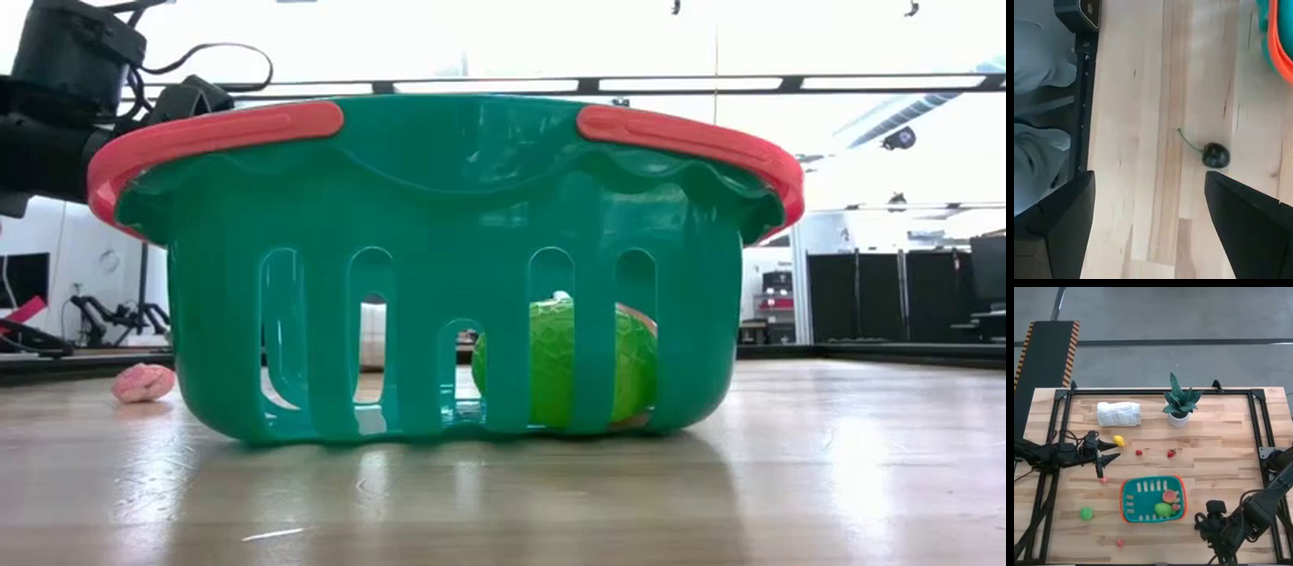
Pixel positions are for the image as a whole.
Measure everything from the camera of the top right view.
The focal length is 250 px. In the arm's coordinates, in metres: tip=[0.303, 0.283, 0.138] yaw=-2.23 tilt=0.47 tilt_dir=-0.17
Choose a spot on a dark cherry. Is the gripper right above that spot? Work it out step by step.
Dark cherry: pixel (1214, 156)
Spot straight below the gripper: (1178, 166)
Gap right in the image ~ 0.031 m
Gap up in the image ~ 0.010 m
Image right, in the arm's axes = (cos(yaw), sin(yaw)) = (cos(-2.23), sin(-2.23)) = (-0.612, -0.790)
Image up, in the arm's axes = (-sin(yaw), cos(yaw)) = (0.790, -0.612)
Move = gap right * image right + gap up * image up = 0.031 * (-0.612, -0.790) + 0.010 * (0.790, -0.612) = (-0.011, -0.031) m
Goal = tip + move = (0.303, 0.283) + (-0.011, -0.031) = (0.292, 0.252) m
Length of the move = sqrt((-0.011)**2 + (-0.031)**2) = 0.033 m
Lined up (within 0.02 m)? 0.033 >= 0.02, so no
